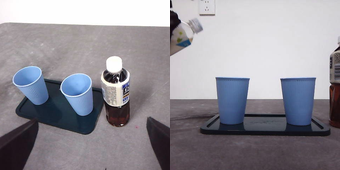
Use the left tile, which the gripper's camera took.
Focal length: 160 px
finger-to-dark bottle near (117,93) gap:
0.212 meters
sensor-to-tray near (58,117) distance:
0.474 meters
the tray near (58,117) lateral position vs fingertips:
0.102 meters left
